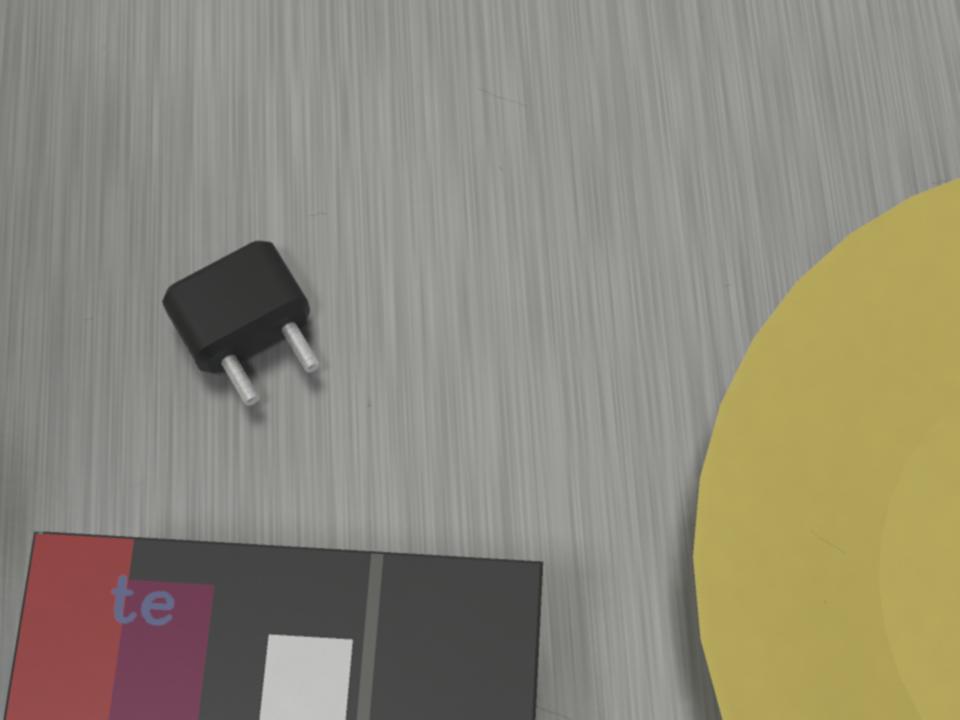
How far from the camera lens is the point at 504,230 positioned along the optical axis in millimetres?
489

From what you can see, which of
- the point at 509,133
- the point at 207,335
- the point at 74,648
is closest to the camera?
the point at 74,648

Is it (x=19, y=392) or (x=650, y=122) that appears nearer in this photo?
(x=19, y=392)

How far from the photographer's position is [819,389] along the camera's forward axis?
45.4 centimetres

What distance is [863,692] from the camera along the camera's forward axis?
432 mm

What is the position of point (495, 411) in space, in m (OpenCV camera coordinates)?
(0.004, 0.014, 0.468)

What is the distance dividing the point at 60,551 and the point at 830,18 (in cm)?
28.6

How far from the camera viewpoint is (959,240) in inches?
18.40

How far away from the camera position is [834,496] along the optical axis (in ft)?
1.476

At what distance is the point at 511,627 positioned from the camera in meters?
0.374

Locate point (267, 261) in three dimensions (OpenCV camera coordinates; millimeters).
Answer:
(-59, -27, 466)

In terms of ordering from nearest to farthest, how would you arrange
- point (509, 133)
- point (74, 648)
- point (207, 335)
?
point (74, 648) < point (207, 335) < point (509, 133)

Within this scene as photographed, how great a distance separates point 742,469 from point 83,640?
0.573 feet

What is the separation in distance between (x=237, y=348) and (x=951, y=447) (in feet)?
0.652

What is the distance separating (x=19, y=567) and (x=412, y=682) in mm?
138

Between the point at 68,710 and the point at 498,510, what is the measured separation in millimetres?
136

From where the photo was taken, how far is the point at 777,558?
438 mm

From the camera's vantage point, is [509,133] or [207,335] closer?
[207,335]

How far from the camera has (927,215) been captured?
18.33 inches

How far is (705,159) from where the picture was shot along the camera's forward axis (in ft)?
1.631

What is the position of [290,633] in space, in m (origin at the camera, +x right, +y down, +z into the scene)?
(-0.042, 0.061, 0.374)

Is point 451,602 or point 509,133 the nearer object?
point 451,602

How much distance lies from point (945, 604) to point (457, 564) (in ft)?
0.477
